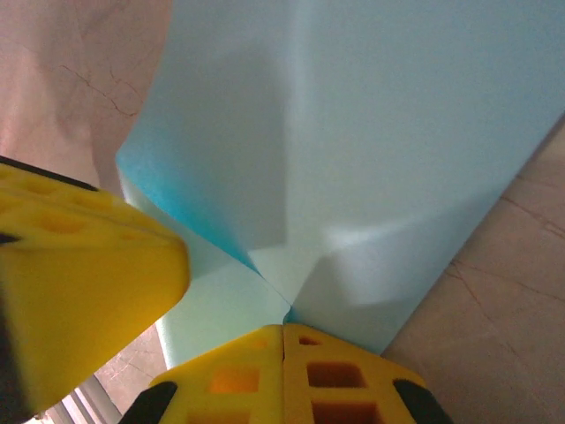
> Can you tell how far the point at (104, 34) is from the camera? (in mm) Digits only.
126
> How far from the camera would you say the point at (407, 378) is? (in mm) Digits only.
63
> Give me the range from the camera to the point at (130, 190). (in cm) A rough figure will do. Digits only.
13
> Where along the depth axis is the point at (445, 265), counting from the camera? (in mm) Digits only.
66
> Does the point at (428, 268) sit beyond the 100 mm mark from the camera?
no
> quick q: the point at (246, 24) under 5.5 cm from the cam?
no
